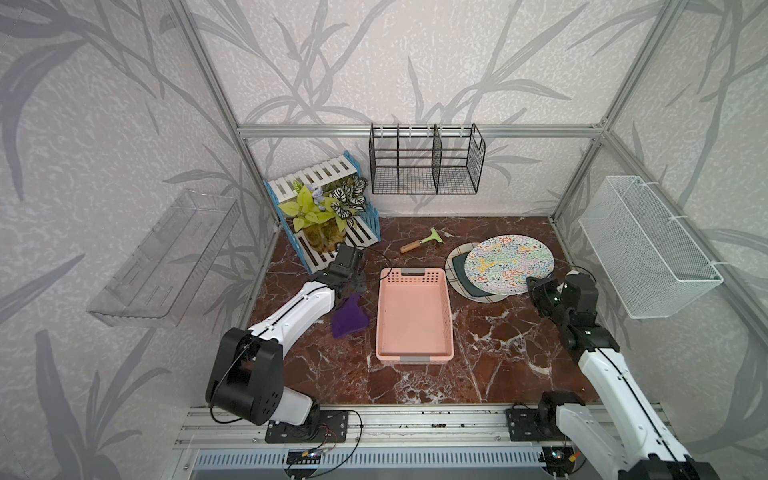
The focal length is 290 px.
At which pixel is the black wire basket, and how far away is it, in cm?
(403, 159), 107.0 cm
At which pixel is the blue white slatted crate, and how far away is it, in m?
(278, 188), 0.927 m
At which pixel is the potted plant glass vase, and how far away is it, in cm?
(322, 213), 93.2 cm
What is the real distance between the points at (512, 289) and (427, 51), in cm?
69.6
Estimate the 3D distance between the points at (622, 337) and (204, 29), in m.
1.47
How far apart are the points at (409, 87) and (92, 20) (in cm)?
68.1
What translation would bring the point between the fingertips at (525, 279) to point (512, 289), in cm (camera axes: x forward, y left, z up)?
-1.5, 4.3, -2.7
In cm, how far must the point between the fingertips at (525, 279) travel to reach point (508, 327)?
19.5
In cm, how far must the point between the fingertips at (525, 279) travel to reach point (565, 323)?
21.9
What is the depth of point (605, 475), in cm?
48.8
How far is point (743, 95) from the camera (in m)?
0.59
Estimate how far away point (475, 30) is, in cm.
77.4
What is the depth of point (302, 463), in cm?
72.6
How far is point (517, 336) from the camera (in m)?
0.91
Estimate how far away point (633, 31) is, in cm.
77.3
